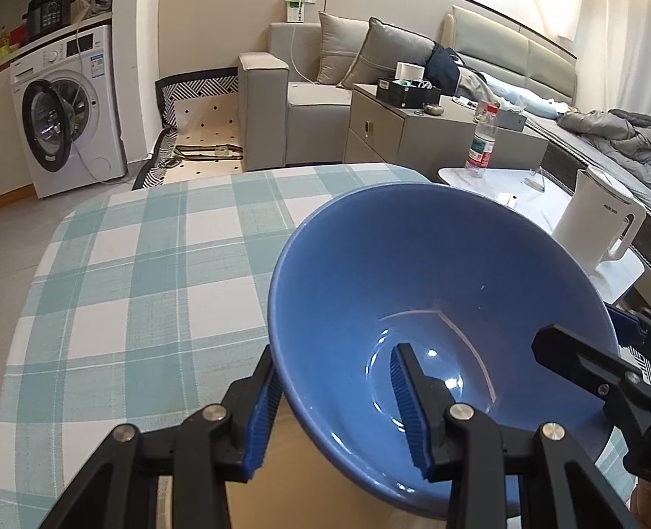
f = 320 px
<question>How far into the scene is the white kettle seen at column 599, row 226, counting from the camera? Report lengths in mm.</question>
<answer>475 mm.</answer>
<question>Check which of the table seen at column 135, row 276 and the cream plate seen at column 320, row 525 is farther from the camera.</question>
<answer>The table.</answer>
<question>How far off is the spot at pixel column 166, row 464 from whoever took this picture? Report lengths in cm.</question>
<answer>6.1 cm.</answer>
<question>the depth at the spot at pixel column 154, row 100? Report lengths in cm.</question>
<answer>146.1 cm.</answer>
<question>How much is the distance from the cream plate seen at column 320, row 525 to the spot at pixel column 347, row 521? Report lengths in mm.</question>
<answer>19 mm.</answer>
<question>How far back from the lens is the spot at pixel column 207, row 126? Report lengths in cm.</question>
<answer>185.5 cm.</answer>
